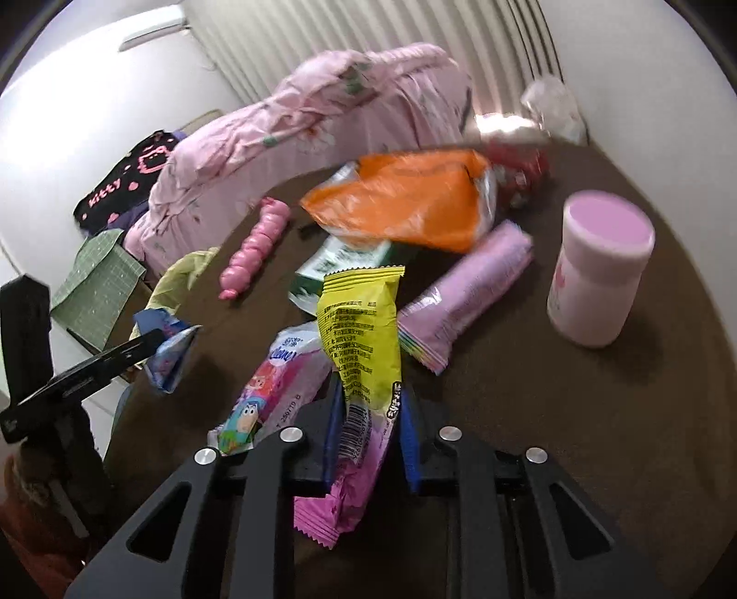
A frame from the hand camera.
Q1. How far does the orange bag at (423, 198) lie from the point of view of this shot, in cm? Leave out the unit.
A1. 18.7

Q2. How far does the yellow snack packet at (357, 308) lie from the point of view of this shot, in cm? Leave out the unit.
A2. 11.1

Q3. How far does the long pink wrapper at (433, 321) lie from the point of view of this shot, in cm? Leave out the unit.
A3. 14.3

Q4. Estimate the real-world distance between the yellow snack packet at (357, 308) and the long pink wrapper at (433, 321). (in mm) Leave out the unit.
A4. 50

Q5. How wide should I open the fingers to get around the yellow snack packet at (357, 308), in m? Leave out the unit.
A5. 0.031

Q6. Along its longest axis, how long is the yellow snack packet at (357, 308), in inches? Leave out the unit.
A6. 2.3

